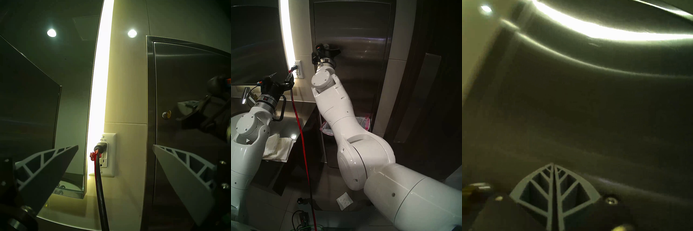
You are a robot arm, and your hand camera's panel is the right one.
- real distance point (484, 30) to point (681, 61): 22.5 centimetres
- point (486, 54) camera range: 15.5 centimetres
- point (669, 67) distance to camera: 16.3 centimetres
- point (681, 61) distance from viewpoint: 16.7 centimetres
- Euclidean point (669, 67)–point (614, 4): 10.2 centimetres
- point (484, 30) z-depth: 16.7 centimetres
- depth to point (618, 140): 13.4 centimetres
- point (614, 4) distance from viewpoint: 18.6 centimetres
